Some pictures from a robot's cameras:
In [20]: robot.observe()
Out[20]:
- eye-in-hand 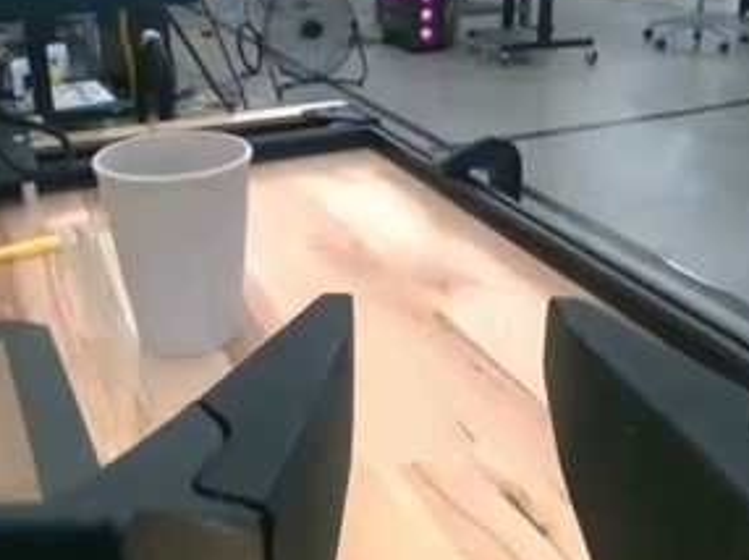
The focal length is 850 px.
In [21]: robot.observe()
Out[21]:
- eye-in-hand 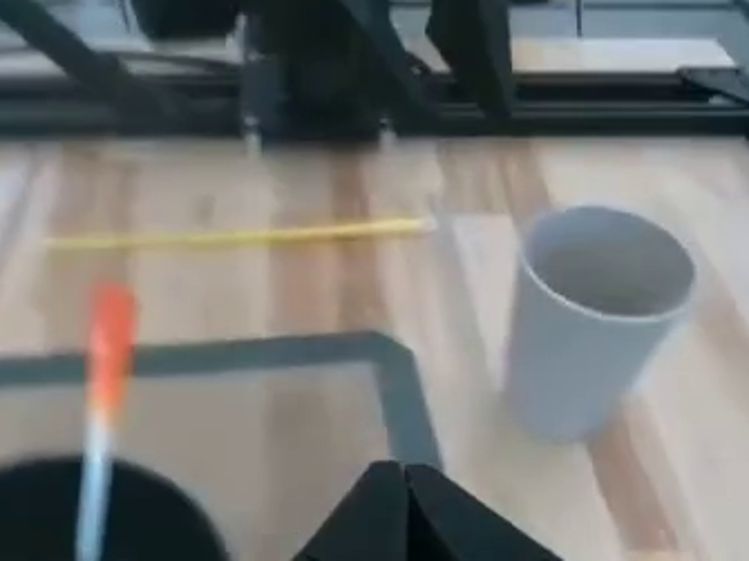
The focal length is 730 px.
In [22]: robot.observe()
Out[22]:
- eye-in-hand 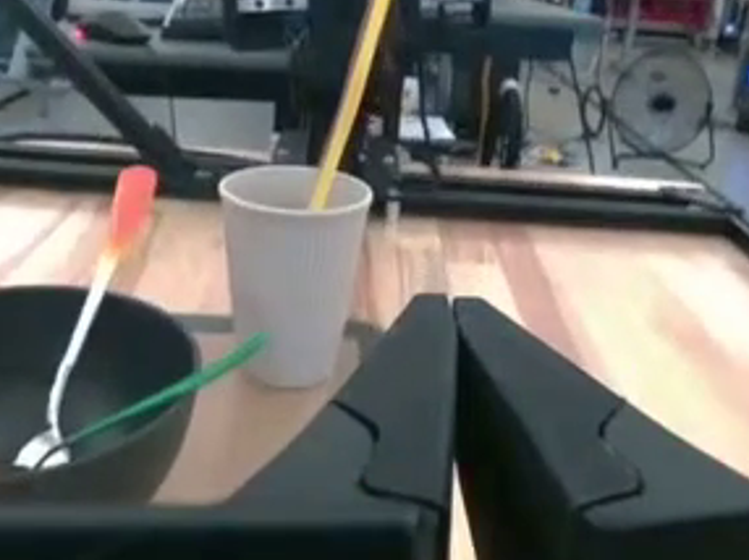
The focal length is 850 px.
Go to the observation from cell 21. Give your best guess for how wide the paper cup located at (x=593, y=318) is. Roughly 6.8 cm.
